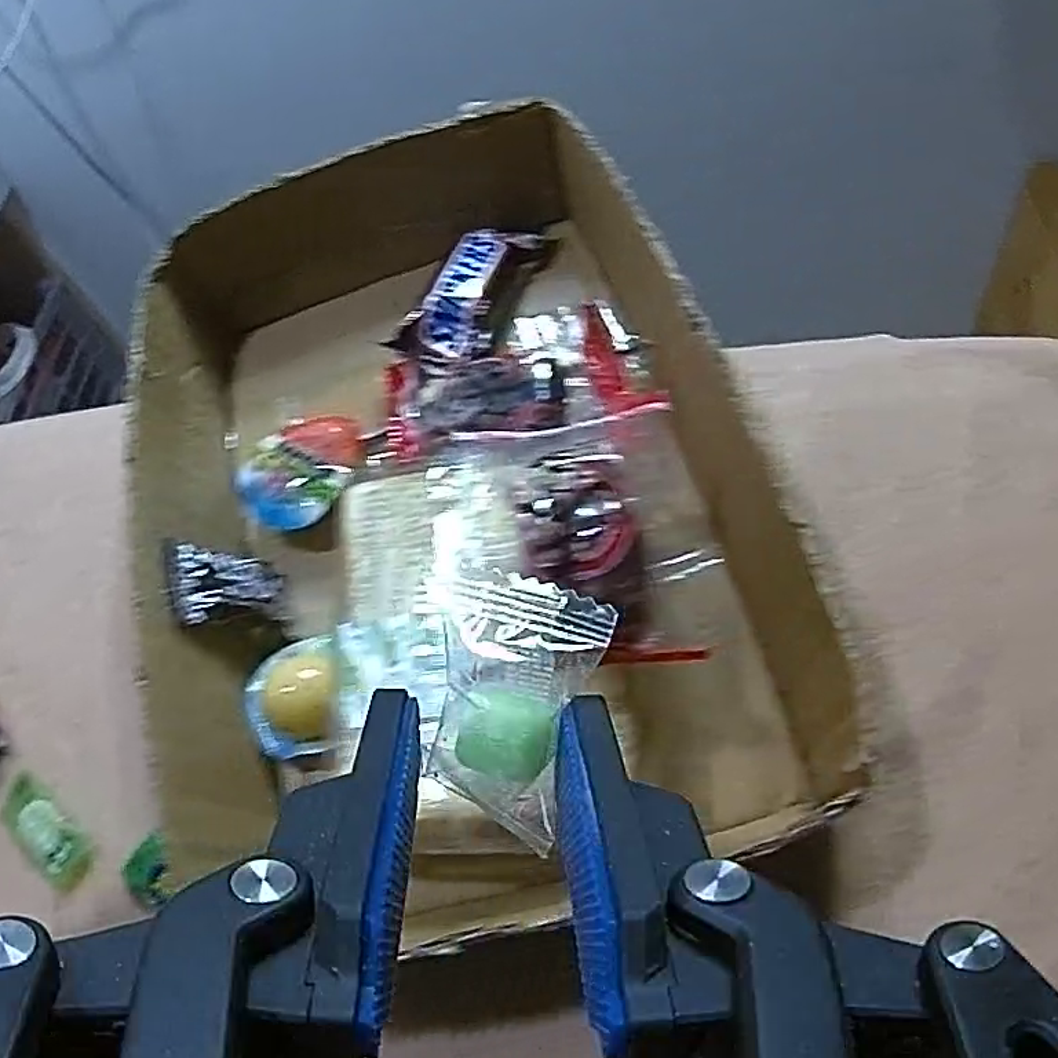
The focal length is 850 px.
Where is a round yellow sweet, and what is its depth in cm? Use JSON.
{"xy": [299, 688], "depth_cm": 24.2}
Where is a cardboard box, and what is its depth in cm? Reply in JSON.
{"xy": [267, 307], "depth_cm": 33.5}
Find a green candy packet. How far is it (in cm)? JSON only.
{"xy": [30, 812], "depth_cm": 26.7}
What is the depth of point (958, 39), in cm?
50.6
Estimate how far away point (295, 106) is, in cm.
64.2
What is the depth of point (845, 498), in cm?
25.6
